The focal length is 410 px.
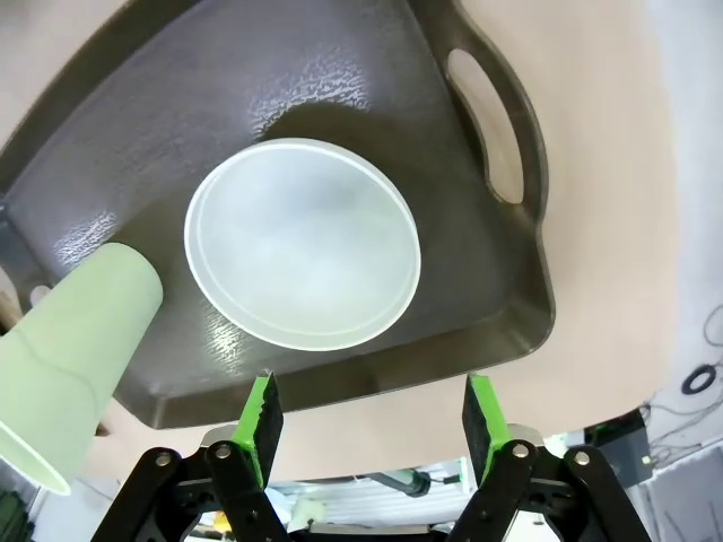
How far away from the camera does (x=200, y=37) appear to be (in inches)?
7.02

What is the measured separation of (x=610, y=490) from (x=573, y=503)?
12mm

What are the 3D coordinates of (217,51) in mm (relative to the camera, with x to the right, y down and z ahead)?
(-76, -119, 183)

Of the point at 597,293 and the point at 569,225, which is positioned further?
the point at 597,293

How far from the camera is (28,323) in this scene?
6.91 inches

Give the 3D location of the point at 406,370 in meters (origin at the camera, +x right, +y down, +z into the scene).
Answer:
(0.030, 0.064, 0.282)

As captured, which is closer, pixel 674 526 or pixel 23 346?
pixel 23 346

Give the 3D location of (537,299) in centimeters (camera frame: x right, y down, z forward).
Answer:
(10.8, 1.3, 24.1)

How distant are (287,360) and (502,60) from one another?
0.253 meters

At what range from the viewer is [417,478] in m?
0.628

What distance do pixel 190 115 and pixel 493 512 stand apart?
0.228 m

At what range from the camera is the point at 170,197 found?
235 millimetres

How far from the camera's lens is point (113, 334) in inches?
8.41

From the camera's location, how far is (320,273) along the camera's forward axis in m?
0.242

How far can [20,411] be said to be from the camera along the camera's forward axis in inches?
5.38

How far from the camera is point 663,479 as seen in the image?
187.4 centimetres

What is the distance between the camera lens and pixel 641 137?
0.189 metres

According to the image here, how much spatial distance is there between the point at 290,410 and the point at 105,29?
28.6 cm

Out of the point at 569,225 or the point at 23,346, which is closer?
the point at 23,346

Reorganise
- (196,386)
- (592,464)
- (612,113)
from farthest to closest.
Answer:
(196,386) → (612,113) → (592,464)

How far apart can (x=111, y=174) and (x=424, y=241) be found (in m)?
0.205

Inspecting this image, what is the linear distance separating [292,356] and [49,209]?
8.89 inches

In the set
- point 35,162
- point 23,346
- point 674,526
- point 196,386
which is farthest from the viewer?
point 674,526
